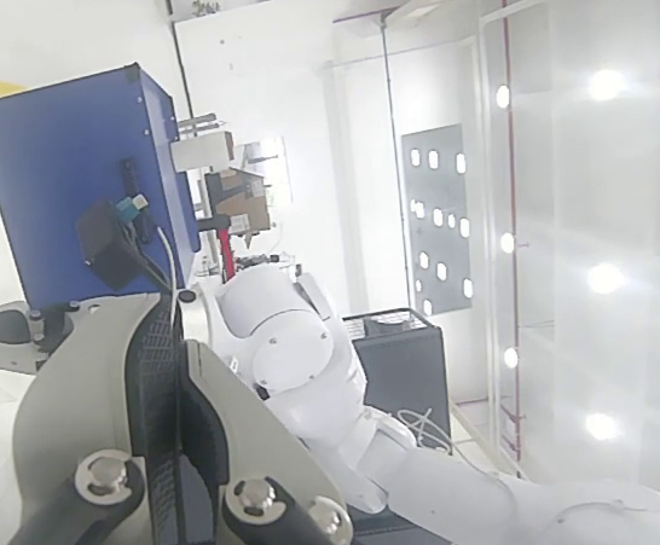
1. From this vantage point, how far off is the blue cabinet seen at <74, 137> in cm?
Approx. 88cm.
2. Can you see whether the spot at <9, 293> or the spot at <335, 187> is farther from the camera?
The spot at <335, 187>.
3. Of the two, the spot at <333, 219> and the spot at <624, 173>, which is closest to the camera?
The spot at <624, 173>.
